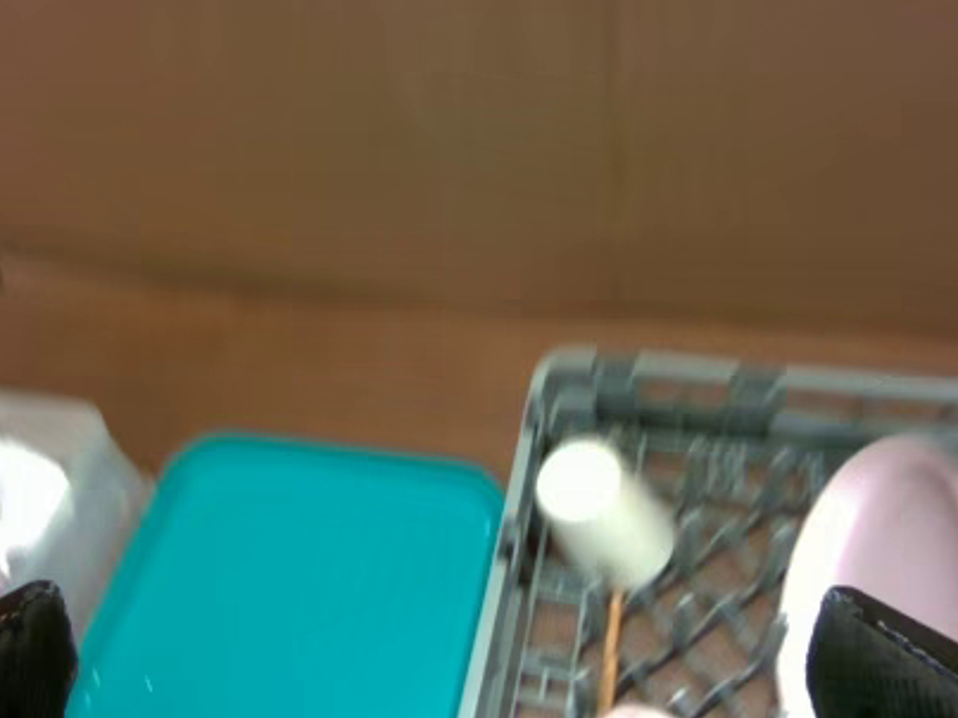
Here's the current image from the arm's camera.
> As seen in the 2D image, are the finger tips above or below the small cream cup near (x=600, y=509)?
below
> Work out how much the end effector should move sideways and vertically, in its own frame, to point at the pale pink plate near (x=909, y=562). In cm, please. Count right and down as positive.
(+25, +20)
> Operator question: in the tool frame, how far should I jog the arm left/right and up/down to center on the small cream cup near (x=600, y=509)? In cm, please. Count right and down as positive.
(+10, +22)
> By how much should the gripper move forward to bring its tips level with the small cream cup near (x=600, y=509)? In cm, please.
32
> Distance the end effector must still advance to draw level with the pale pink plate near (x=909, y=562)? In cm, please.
25
